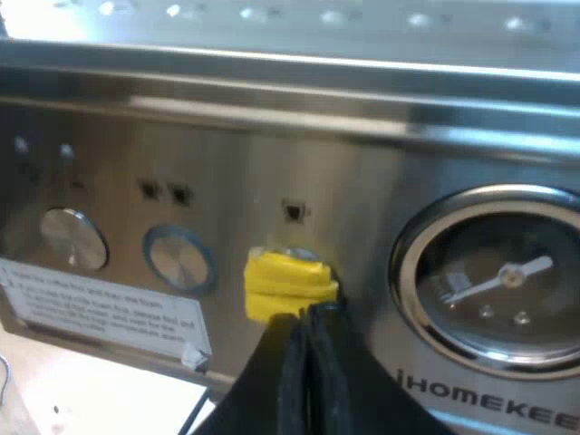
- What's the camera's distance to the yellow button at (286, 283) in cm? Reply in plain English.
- Depth: 12.3 cm.
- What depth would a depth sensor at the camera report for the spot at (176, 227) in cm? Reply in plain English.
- The spot at (176, 227) sits about 13.1 cm away.
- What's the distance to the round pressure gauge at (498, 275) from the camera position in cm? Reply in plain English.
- Estimated at 11.5 cm.
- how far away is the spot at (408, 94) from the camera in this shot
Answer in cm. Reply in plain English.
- The spot at (408, 94) sits about 10.1 cm away.
